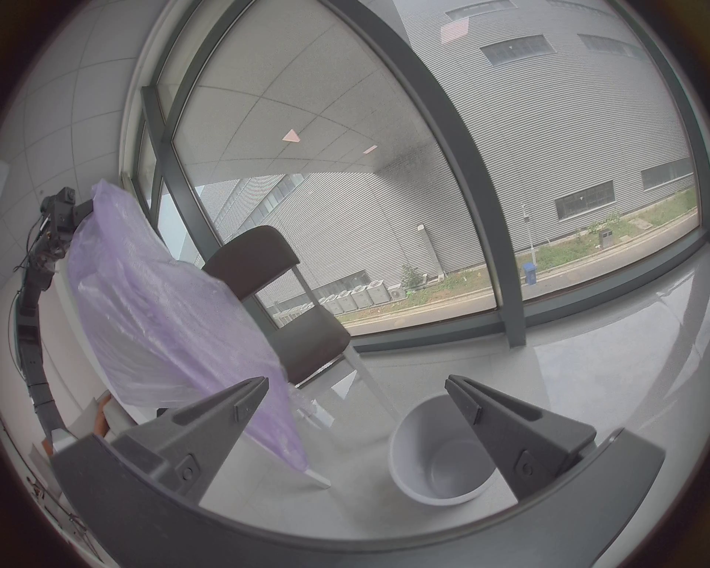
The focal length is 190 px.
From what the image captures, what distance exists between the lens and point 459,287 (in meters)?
0.72

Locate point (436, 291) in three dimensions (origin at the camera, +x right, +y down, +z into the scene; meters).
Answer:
(0.346, 0.029, 0.769)

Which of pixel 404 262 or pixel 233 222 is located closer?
pixel 404 262

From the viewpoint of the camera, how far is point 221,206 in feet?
3.48

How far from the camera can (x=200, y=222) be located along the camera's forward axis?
42.98 inches

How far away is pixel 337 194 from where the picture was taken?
2.426 ft

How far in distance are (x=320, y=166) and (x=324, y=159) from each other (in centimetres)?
3.4

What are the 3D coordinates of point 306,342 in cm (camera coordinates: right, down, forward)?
(-11.2, 13.5, 42.7)

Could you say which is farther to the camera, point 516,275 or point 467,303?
point 467,303

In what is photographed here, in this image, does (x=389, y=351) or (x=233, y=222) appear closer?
(x=389, y=351)

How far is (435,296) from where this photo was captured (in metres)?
0.78

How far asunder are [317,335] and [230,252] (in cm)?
46.2

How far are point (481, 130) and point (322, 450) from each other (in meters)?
1.23

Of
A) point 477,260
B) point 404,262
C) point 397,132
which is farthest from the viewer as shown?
point 404,262

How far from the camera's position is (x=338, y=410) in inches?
29.13

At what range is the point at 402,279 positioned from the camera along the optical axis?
31.99 inches

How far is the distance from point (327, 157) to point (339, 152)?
0.06m

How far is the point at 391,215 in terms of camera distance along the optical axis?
27.45 inches

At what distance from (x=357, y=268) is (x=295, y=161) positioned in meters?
0.55

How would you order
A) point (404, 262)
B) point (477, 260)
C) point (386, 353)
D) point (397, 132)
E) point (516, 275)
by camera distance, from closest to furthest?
point (516, 275), point (397, 132), point (477, 260), point (404, 262), point (386, 353)

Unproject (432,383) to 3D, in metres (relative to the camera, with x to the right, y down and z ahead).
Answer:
(0.291, 0.367, 0.638)

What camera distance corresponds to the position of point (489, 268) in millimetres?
628

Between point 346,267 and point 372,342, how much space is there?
40.5cm
